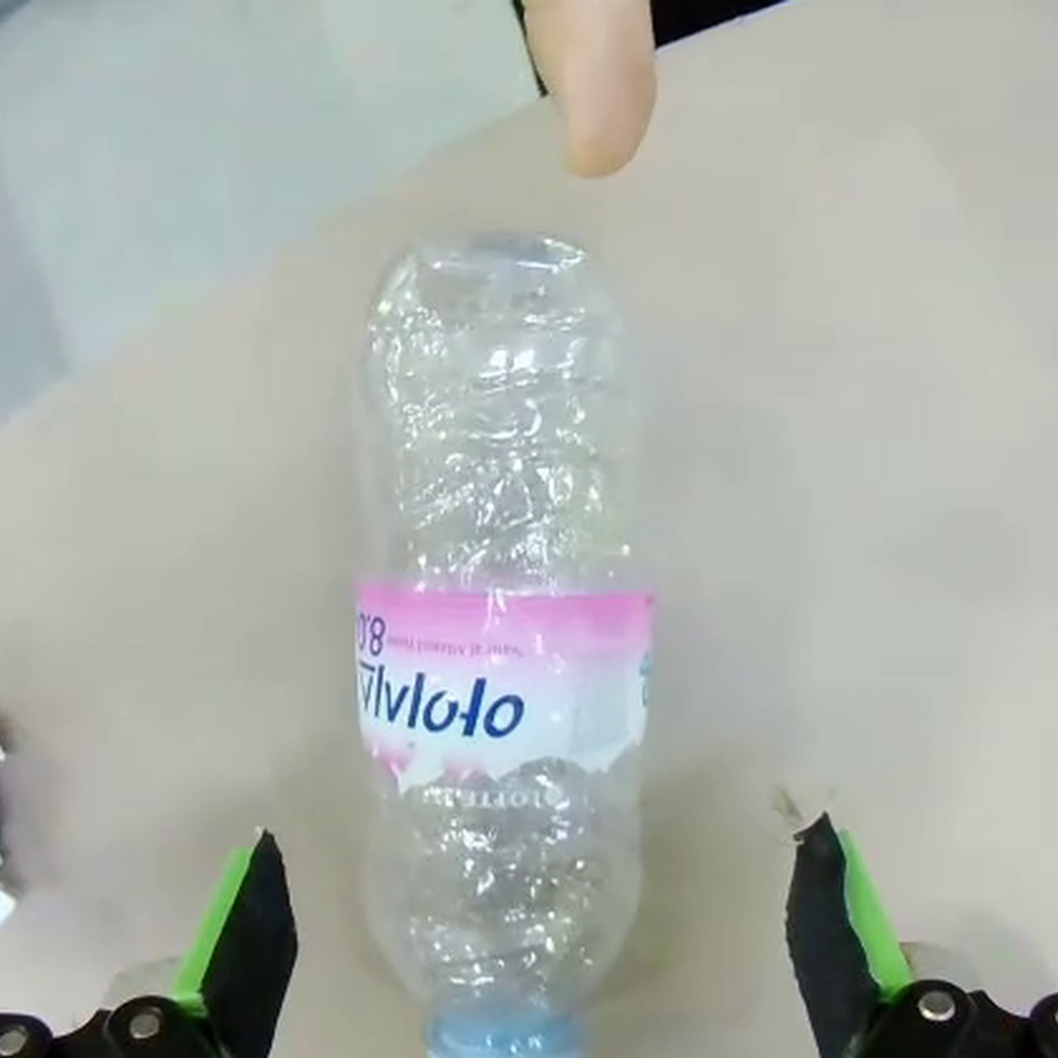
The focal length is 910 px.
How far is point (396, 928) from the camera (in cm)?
16.0
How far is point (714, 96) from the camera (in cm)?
18.6
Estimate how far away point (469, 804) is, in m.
0.147
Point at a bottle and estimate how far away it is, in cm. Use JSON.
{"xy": [507, 605], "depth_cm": 14.3}
